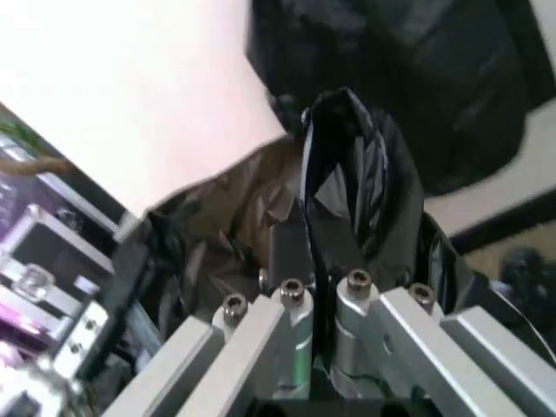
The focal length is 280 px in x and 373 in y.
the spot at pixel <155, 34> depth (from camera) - 17.6 in
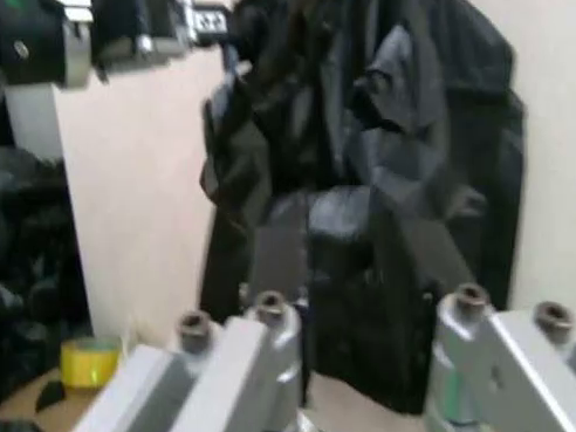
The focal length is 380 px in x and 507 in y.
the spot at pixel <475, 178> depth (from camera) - 15.5 in
